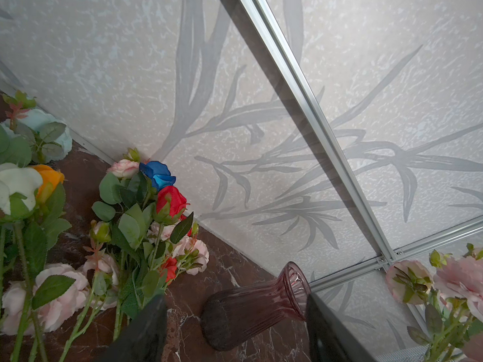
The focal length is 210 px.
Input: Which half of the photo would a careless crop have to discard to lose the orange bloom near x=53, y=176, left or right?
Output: Left.
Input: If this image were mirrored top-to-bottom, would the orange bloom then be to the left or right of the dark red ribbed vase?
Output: Left.
